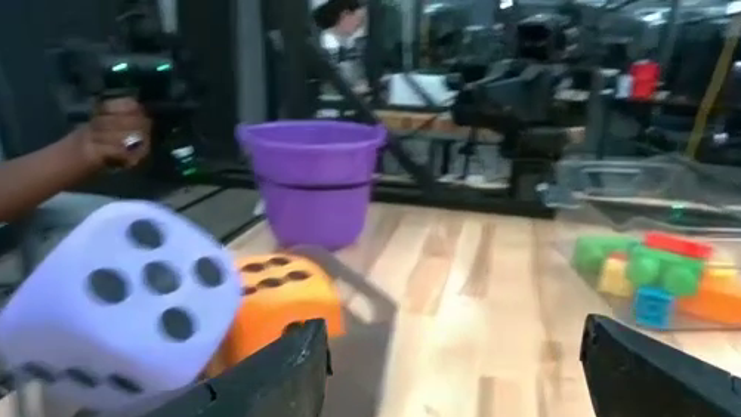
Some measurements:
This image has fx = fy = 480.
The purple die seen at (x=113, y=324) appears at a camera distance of 20.2 centimeters.
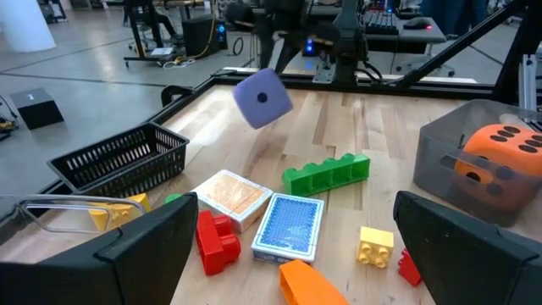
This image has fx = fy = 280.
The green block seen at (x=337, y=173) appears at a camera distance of 37.8 centimeters.
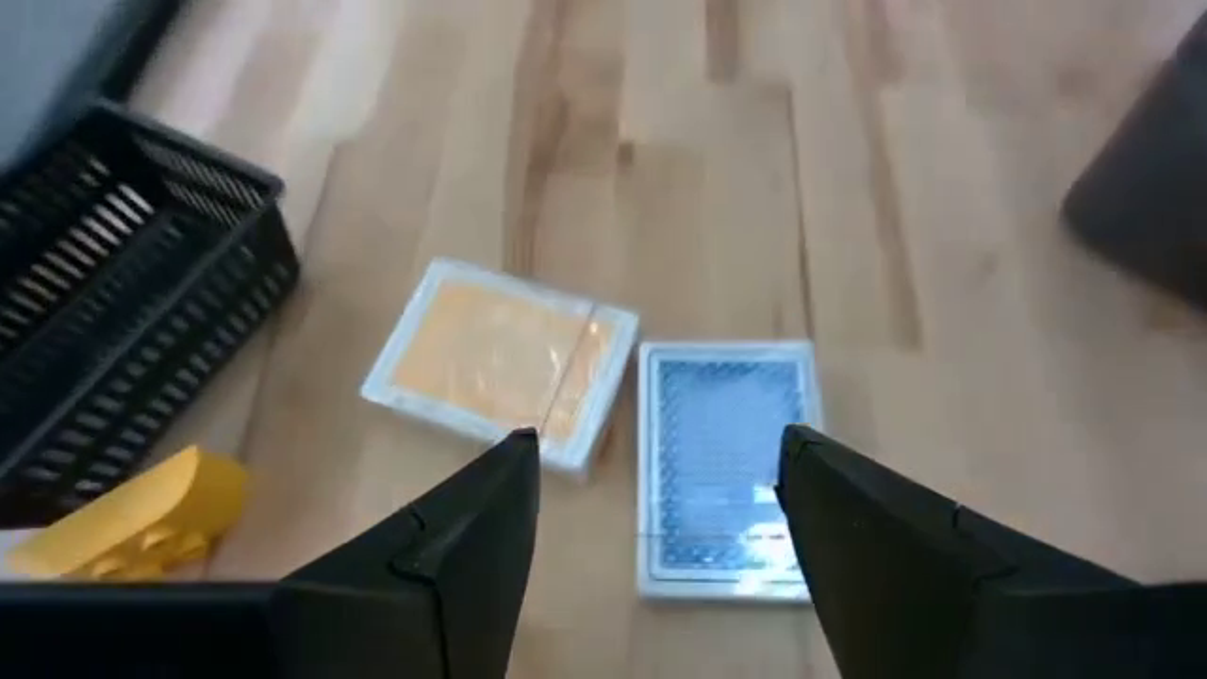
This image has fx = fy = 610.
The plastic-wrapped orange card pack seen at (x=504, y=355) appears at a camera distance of 23.3 centimeters.
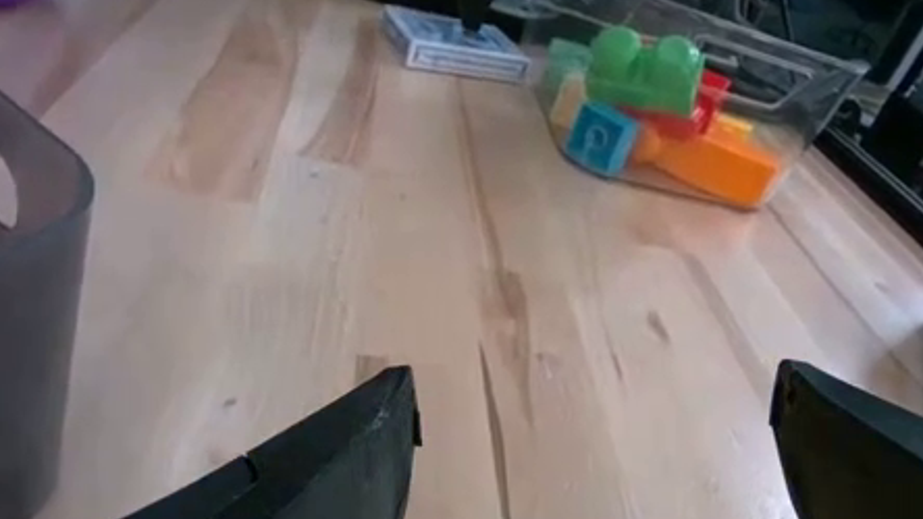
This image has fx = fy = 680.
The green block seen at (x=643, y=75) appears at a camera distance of 38.4 centimeters.
